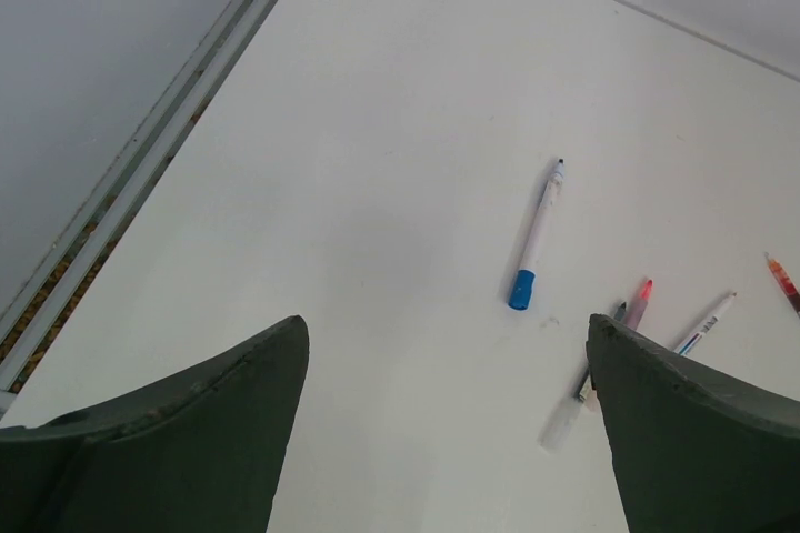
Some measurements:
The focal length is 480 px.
(1) need to line the fingers up with the pen at pixel (519,300), which way, left or right?
Solution: right
(2) How far forward is the pen at pixel (519,300), measured from the fingertips along where the gripper points? Answer in inches. Leave out the unit.
Solution: 6.0
